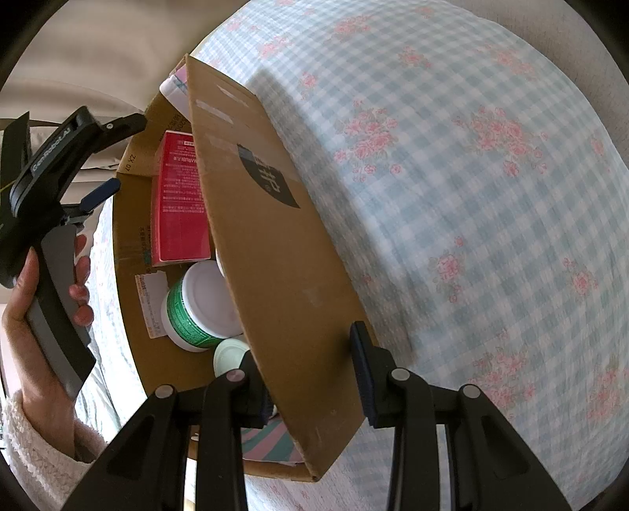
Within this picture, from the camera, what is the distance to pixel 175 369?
0.644ft

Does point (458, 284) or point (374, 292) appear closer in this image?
point (458, 284)

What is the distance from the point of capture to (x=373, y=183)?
0.797ft

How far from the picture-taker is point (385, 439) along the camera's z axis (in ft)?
0.76

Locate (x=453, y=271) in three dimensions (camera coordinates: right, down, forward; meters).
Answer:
(0.133, 0.006, 0.205)

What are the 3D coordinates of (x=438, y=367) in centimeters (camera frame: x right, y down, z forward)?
(12.6, 10.4, 20.8)

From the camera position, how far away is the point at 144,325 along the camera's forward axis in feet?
0.63

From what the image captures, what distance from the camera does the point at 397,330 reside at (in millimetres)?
231

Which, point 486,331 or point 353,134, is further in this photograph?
point 353,134

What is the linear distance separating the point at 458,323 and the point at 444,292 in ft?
0.12

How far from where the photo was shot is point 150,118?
0.665 ft

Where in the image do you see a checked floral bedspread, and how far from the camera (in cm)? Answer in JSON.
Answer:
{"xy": [472, 197], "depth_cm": 19.4}

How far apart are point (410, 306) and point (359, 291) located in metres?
0.06

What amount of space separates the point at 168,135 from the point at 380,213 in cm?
22.9

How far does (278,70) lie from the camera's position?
31.3 cm

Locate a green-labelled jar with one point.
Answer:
[197, 303]

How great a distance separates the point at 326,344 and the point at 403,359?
0.14 meters

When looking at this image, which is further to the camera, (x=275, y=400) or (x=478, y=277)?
(x=478, y=277)

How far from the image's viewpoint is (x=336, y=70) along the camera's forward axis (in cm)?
26.3

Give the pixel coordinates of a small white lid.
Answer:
(230, 354)
